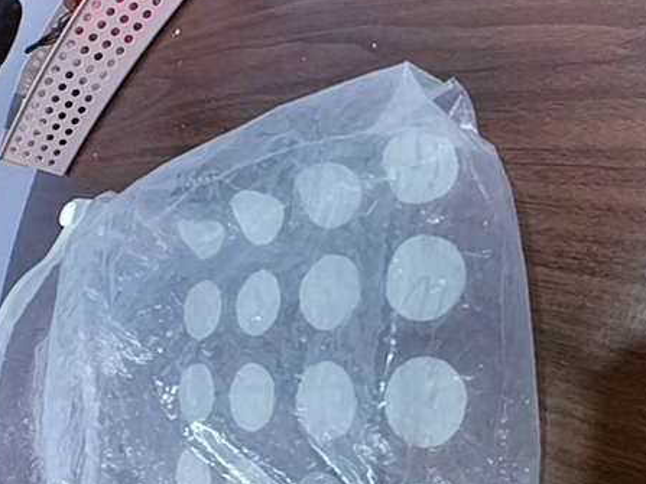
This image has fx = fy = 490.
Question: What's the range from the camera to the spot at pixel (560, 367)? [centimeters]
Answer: Around 12.4 cm

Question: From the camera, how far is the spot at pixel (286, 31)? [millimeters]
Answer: Around 271 mm

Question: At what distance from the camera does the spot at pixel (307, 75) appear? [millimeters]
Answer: Around 243 mm

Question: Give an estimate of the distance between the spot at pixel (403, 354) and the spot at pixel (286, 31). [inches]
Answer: Around 8.1 in

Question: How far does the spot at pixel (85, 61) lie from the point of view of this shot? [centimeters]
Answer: Around 41.2 cm

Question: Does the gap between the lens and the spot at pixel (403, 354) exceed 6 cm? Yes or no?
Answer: Yes

